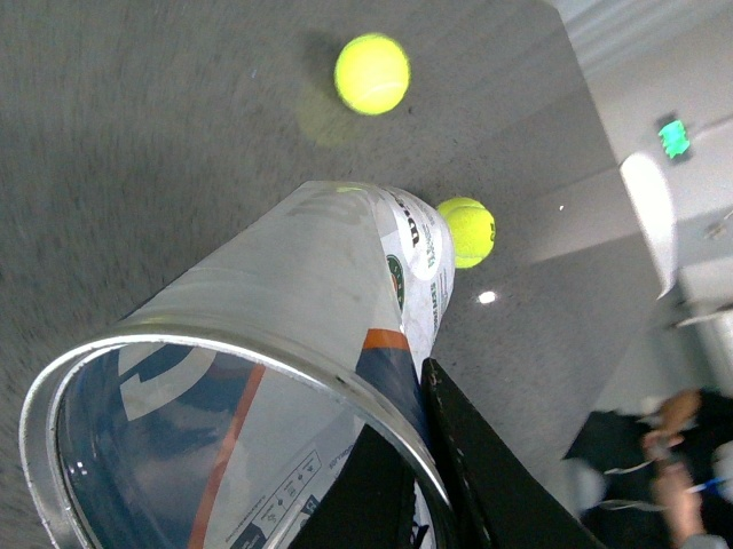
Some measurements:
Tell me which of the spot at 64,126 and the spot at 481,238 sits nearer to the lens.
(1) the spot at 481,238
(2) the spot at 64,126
(2)

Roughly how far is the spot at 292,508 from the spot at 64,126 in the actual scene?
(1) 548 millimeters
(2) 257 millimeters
(2)

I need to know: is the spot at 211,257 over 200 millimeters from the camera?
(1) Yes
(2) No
(2)

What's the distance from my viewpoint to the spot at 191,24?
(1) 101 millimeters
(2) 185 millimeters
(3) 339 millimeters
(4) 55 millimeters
(3)

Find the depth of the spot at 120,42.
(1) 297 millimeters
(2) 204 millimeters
(1)

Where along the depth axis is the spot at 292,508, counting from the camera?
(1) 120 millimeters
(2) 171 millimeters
(1)

